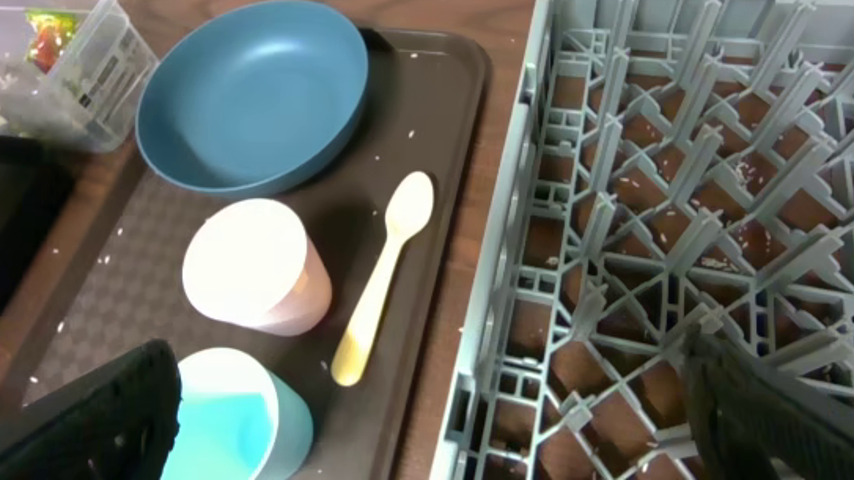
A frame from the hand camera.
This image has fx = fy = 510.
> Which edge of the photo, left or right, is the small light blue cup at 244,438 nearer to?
left
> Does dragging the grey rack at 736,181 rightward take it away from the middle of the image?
yes
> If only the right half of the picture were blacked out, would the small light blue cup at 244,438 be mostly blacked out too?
no
